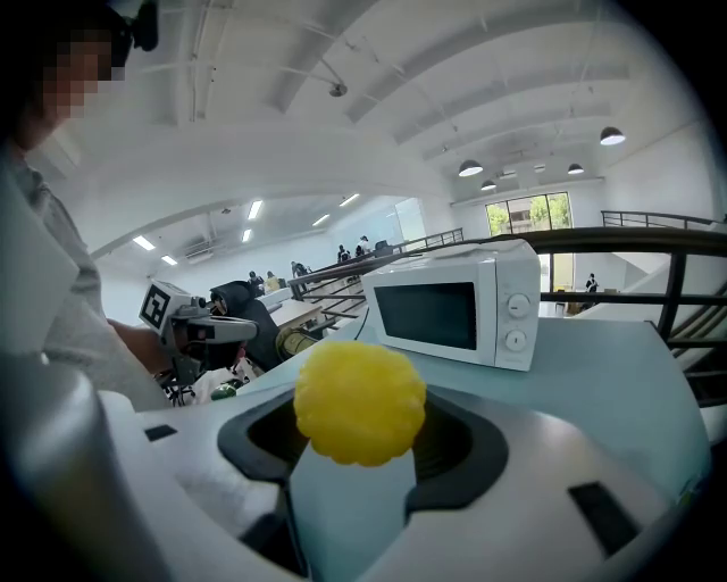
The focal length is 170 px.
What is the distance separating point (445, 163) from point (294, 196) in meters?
5.110

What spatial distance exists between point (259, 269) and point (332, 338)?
20.773 ft

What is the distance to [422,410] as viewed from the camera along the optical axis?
2.86 inches

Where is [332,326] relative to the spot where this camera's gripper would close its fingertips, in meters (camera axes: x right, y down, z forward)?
(-0.225, 0.179, 1.147)

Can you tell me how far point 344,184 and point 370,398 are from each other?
10.512 ft

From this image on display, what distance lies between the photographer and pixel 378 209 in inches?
204.71

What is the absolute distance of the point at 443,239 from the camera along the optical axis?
5354 mm

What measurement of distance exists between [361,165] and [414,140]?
1939mm

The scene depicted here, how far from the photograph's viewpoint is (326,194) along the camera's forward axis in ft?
8.307

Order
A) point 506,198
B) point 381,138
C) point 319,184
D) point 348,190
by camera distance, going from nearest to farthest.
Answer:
1. point 319,184
2. point 348,190
3. point 381,138
4. point 506,198

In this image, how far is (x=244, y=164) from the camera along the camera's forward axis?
1608mm

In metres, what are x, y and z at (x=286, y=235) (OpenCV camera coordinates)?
(-2.853, -2.226, 5.897)

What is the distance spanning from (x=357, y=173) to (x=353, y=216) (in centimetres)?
292.5

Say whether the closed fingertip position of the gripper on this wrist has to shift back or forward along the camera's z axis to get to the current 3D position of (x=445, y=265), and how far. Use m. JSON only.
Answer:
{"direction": "forward", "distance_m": 0.220}

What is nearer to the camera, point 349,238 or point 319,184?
point 319,184

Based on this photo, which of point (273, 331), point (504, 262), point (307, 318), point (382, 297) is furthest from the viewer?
point (307, 318)

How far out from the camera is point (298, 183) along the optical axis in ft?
6.888

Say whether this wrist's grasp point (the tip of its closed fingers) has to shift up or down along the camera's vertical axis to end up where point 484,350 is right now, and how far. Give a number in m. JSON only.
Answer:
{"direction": "down", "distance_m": 0.066}

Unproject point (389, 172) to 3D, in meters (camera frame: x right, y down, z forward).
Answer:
(0.571, -2.764, 3.342)

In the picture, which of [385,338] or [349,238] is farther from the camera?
[349,238]

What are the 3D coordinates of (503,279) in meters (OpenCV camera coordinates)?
(0.241, -0.029, 0.247)

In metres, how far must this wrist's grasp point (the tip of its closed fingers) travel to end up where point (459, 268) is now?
0.294

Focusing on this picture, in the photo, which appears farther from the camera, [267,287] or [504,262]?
[267,287]

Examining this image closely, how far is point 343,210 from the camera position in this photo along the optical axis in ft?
18.588

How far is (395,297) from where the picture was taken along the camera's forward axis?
0.447m

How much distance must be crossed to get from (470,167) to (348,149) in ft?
7.878

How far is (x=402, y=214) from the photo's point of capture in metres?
4.997
